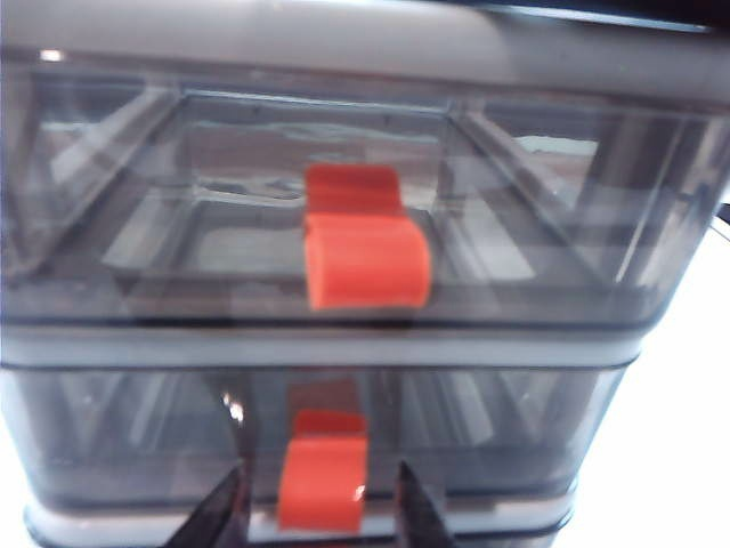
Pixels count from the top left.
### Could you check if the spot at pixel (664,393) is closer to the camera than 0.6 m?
yes

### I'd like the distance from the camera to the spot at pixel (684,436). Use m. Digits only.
0.224

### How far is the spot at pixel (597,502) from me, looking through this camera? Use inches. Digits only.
7.5

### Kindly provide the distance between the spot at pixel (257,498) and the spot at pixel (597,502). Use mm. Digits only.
145

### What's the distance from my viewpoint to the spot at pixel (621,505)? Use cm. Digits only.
19.0

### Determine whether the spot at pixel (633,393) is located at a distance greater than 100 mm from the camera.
yes

